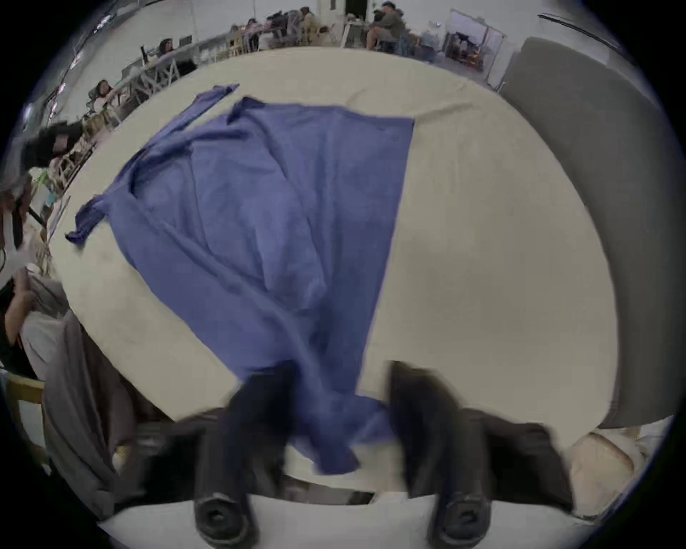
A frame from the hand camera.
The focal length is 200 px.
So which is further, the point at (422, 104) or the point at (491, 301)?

point at (422, 104)

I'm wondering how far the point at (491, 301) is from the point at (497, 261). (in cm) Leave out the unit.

4.2

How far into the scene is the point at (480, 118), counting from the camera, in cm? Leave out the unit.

32.0

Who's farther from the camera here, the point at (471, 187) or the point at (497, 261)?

point at (471, 187)

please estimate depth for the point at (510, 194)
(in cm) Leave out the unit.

21.0

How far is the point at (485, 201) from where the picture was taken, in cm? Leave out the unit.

19.8

